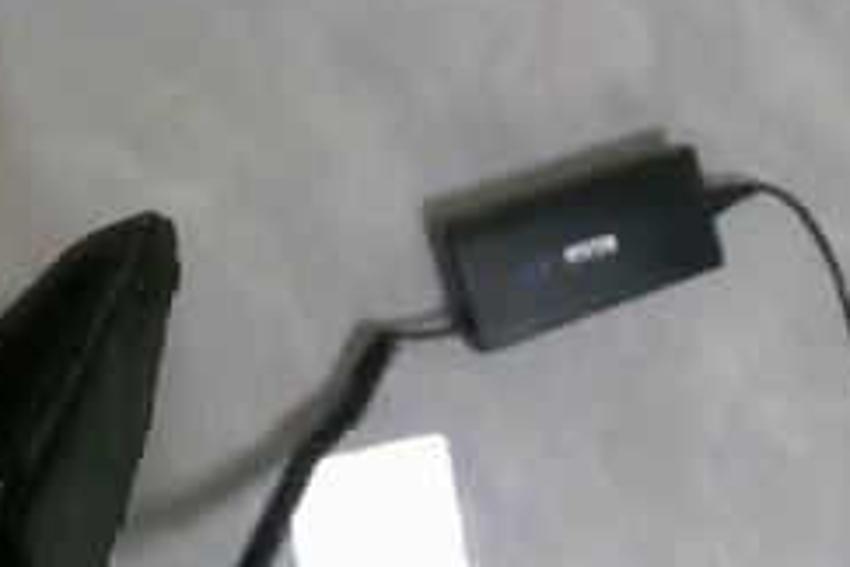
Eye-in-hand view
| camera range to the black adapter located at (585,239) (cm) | 82 |
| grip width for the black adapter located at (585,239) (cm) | 10 |
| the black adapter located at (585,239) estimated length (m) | 0.20 |
